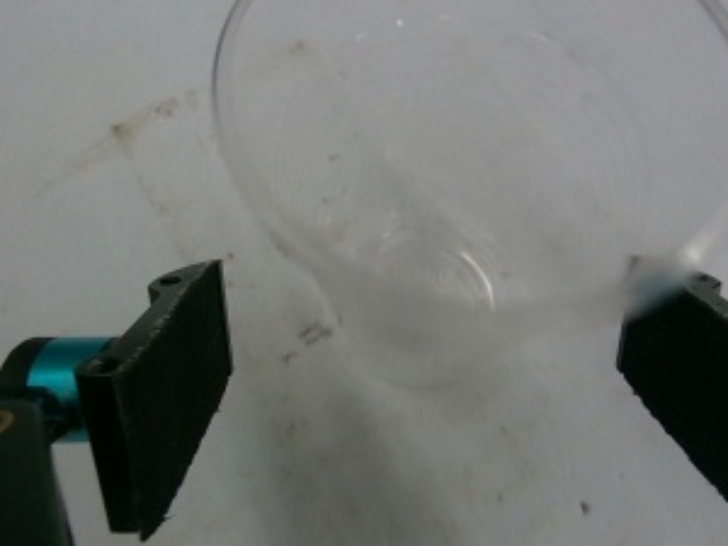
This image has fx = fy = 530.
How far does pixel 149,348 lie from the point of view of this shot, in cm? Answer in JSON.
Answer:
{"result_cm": 7.3}
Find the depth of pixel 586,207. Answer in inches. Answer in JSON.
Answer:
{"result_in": 6.5}
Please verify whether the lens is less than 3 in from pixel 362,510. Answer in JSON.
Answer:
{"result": false}
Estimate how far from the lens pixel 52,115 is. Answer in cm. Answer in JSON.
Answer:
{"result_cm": 18.0}
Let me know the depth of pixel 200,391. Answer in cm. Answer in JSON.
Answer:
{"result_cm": 8.8}
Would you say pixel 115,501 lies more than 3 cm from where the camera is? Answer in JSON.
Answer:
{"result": true}
